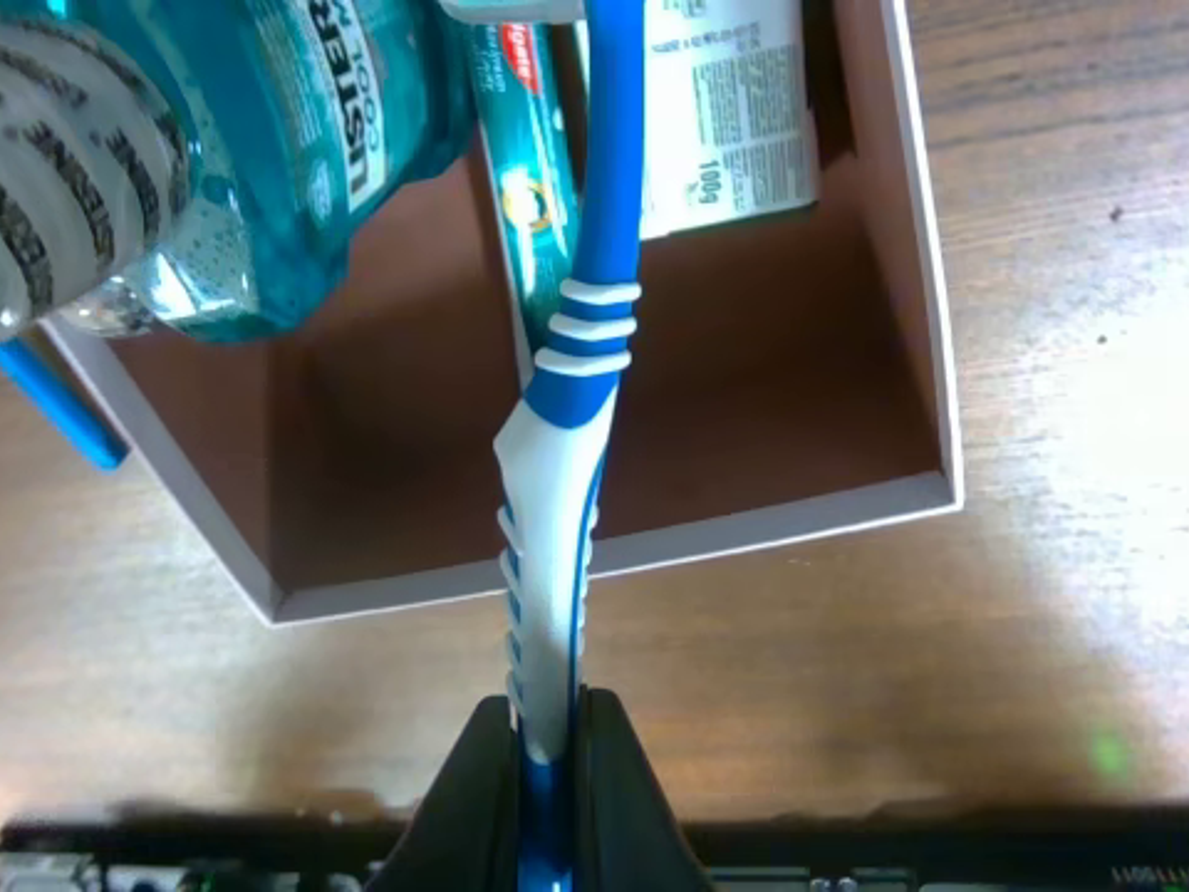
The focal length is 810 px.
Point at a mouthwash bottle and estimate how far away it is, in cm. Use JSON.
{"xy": [127, 149], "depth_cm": 9.8}
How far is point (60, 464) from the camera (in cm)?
35.0
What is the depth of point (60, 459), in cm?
34.8
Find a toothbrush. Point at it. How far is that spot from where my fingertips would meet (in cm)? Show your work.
Where the fingertips would meet: pixel (523, 738), depth ≈ 9.5 cm
Toothbrush: pixel (551, 442), depth ≈ 7.7 cm
Ahead = object depth − fingertip depth = 7.7 − 9.5 = -1.8 cm
Right of the fingertips ≈ 0.3 cm
Down from the fingertips ≈ -3.5 cm
Straight-line distance = √(ahead² + right² + down²) = √((-1.8)² + 0.3² + (-3.5)²) = 3.9 cm
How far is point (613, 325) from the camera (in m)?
0.077
